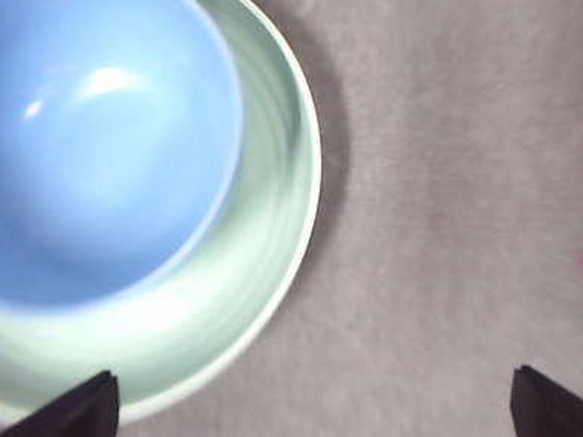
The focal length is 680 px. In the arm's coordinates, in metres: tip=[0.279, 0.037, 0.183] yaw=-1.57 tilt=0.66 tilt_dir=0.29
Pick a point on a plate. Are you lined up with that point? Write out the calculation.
Plate: pixel (271, 197)
Spot straight below the gripper: (398, 401)
Gap right in the image ≈ -0.051 m
Gap up in the image ≈ 0.083 m
Image right, in the arm's axes = (cos(yaw), sin(yaw)) = (cos(-1.57), sin(-1.57)) = (0.001, -1.000)
Image up, in the arm's axes = (-sin(yaw), cos(yaw)) = (1.000, 0.001)
Move = gap right * image right + gap up * image up = -0.051 * (0.001, -1.000) + 0.083 * (1.000, 0.001) = (0.083, 0.051) m
Target = tip + move = (0.279, 0.037) + (0.083, 0.051) = (0.362, 0.088) m
Length of the move = sqrt(0.083^2 + 0.051^2) = 0.097 m
Lined up (within 0.02 m)? 0.097 >= 0.02, so no
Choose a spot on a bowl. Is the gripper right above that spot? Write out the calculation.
Bowl: pixel (67, 130)
Spot straight below the gripper: (398, 401)
Gap right in the image ≈ -0.146 m
Gap up in the image ≈ 0.118 m
Image right, in the arm's axes = (cos(yaw), sin(yaw)) = (cos(-1.57), sin(-1.57)) = (0.001, -1.000)
Image up, in the arm's axes = (-sin(yaw), cos(yaw)) = (1.000, 0.001)
Move = gap right * image right + gap up * image up = -0.146 * (0.001, -1.000) + 0.118 * (1.000, 0.001) = (0.118, 0.146) m
Target = tip + move = (0.279, 0.037) + (0.118, 0.146) = (0.397, 0.183) m
Length of the move = sqrt(0.118^2 + 0.146^2) = 0.188 m
Lined up (within 0.02 m)? 0.188 >= 0.02, so no
